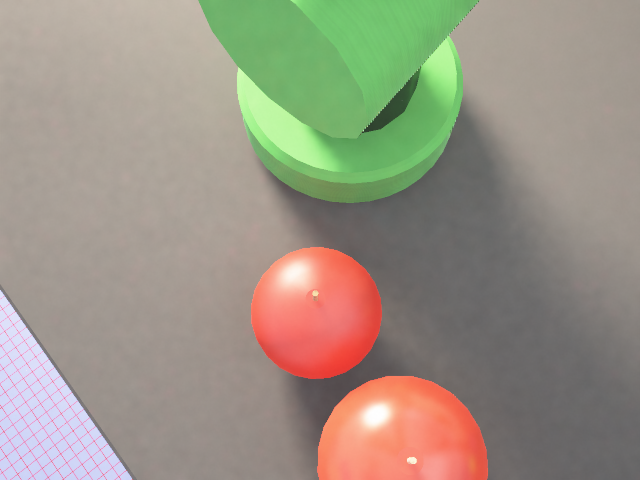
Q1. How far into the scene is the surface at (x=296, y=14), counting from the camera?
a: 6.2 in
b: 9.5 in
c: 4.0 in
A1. b

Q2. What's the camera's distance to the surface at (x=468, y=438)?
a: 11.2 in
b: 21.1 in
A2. a

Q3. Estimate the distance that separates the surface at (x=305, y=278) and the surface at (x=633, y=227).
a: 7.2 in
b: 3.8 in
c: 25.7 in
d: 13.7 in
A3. a

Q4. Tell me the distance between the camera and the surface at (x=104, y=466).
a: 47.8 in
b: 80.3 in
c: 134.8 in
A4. a

